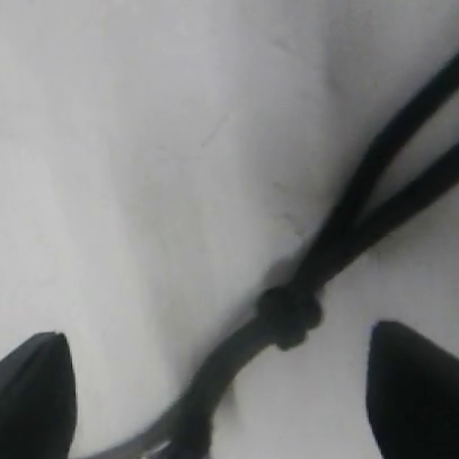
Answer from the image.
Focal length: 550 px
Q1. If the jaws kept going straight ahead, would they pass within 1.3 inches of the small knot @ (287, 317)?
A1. Yes.

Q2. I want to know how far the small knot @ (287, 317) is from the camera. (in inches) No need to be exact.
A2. 7 inches.

